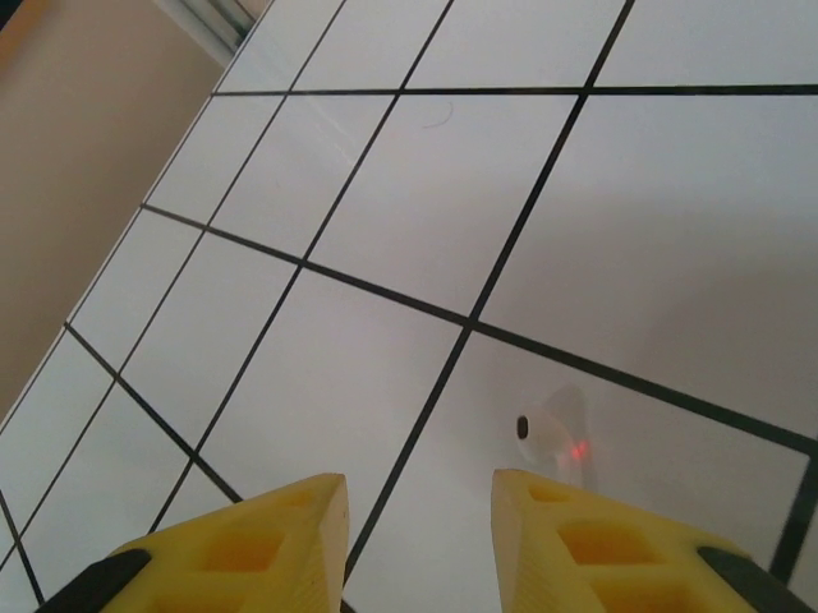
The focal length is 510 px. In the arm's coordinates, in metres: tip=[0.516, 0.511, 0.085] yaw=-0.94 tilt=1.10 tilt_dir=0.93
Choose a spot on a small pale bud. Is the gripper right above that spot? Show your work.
Small pale bud: at (552, 434)
Where the gripper would land: (534, 537)
Error right in the picture ≈ 0.009 m
Error up in the picture ≈ 0.027 m
Picture right, in the arm's axes = (cos(yaw), sin(yaw)) = (cos(-0.94), sin(-0.94)) = (0.590, -0.808)
Picture up, in the arm's axes = (-sin(yaw), cos(yaw)) = (0.808, 0.590)
Move = error right × picture right + error up × picture up = 0.009 × (0.590, -0.808) + 0.027 × (0.808, 0.590) = (0.027, 0.009) m
New position = tip + move = (0.516, 0.511) + (0.027, 0.009) = (0.543, 0.520) m
Distance to move = √(0.027² + 0.009²) = 0.028 m
Lined up (within 0.02 m)? 0.028 ≥ 0.02, so no
